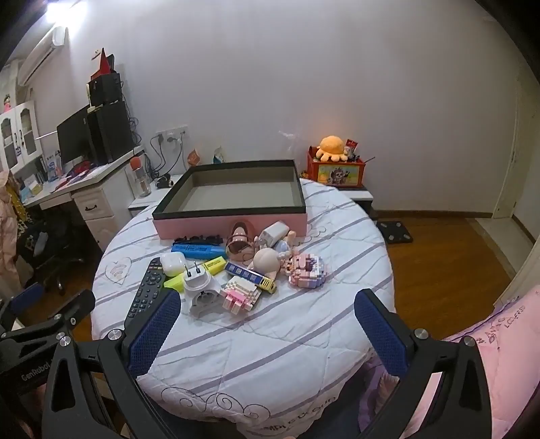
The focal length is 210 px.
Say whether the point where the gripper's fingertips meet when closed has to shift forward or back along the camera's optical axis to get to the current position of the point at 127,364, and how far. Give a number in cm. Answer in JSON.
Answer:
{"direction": "back", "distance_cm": 7.7}

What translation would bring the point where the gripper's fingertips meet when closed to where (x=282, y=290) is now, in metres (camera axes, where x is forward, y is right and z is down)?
(0.144, 0.021, 0.043)

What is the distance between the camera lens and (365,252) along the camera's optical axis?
31.3cm

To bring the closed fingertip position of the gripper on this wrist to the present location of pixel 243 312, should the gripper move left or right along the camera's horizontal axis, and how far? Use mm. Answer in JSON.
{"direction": "left", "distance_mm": 29}

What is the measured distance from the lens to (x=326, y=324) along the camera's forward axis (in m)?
0.226

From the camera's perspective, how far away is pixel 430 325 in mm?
796

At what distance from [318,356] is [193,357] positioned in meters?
0.141

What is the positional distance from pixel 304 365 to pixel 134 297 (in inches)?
10.23

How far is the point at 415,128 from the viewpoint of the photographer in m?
1.085

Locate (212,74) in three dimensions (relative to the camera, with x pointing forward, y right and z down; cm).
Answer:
(96.1, -32.2, -94.1)

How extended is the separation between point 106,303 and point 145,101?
1.370 m

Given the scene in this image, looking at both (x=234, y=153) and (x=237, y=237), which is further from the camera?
(x=234, y=153)

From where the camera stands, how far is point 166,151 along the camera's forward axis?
1.247 metres

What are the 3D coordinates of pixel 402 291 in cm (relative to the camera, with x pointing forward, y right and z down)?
(99.9, 80.2, 35.5)

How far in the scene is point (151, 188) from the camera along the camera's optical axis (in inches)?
48.25

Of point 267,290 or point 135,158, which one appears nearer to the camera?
point 267,290

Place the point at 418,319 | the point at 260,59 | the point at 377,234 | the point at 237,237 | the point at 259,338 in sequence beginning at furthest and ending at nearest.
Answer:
1. the point at 260,59
2. the point at 418,319
3. the point at 377,234
4. the point at 237,237
5. the point at 259,338

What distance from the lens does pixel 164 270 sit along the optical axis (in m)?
0.287

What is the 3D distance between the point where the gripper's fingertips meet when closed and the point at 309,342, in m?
0.129

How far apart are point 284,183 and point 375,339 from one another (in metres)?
0.473

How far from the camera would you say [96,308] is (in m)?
0.244

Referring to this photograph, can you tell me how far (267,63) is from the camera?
3.029 feet

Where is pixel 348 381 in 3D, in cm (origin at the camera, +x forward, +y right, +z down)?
(19.0, 10.0, 18.2)

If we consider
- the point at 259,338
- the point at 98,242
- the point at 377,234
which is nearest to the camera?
the point at 259,338

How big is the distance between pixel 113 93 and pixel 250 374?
59.24 inches

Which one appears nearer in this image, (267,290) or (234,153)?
(267,290)

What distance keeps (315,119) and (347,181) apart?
17.05 inches
